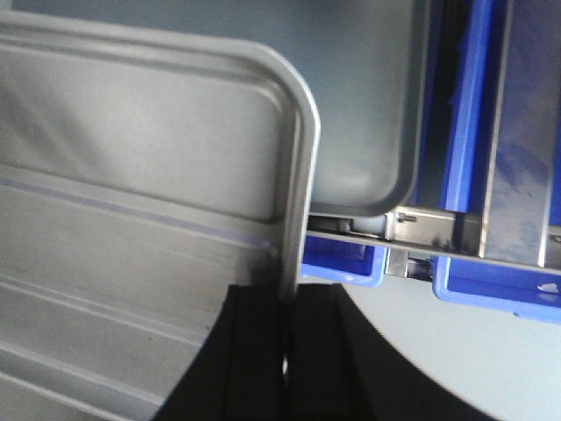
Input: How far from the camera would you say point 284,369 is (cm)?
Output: 8.6
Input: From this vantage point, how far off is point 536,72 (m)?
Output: 0.266
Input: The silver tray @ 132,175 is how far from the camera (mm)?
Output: 154
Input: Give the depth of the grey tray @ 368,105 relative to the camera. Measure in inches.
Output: 11.9
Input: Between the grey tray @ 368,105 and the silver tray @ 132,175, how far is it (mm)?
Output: 196
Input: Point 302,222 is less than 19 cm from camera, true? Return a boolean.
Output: true
